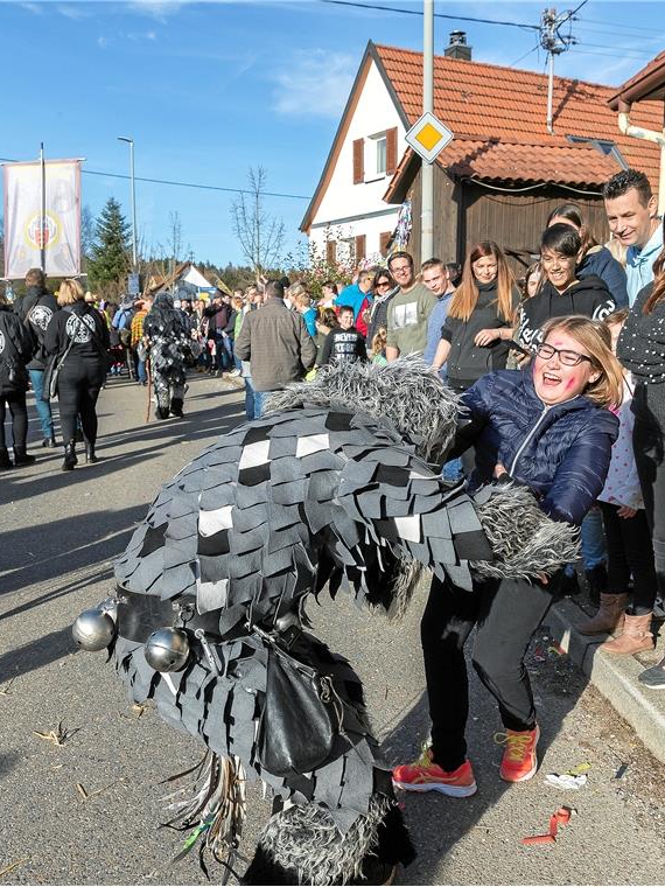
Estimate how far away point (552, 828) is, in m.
2.68
